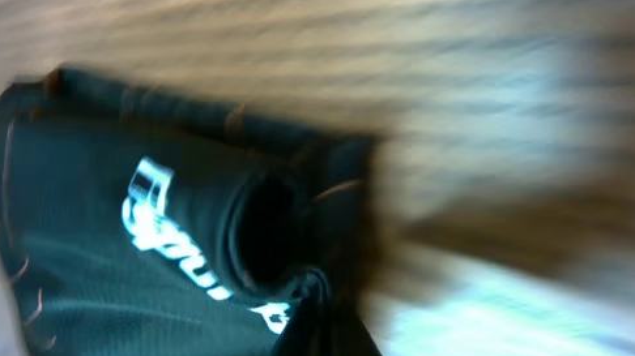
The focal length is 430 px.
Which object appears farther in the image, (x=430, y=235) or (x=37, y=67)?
(x=37, y=67)

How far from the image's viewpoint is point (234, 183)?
101mm

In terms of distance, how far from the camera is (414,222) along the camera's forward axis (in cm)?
10.9

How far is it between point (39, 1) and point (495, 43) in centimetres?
18.1

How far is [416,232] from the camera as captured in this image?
4.32 inches

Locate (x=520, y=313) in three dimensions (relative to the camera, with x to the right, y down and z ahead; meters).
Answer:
(0.048, 0.032, 0.100)

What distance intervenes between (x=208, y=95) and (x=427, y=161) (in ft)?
0.243

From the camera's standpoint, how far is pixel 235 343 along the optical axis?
13.6 cm

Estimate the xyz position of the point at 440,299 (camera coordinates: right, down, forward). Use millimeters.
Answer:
(32, 32, 111)

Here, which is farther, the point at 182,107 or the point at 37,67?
the point at 37,67

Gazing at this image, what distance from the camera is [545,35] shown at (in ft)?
0.274

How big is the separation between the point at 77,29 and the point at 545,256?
0.178 m

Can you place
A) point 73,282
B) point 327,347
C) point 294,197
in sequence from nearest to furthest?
point 327,347 < point 294,197 < point 73,282

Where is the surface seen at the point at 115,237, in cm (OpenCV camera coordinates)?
(-6.3, 1.9, 13.3)

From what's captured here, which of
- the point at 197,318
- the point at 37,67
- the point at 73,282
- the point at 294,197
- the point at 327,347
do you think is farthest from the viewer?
the point at 37,67

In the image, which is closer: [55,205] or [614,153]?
[614,153]

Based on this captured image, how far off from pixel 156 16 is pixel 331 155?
79 mm

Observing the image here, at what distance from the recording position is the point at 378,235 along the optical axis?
0.380 feet

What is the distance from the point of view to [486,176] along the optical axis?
97mm

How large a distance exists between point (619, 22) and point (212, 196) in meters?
0.092

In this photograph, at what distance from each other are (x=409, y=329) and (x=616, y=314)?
0.162 feet

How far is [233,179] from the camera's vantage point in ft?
0.334

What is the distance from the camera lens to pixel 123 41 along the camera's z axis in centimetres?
15.2
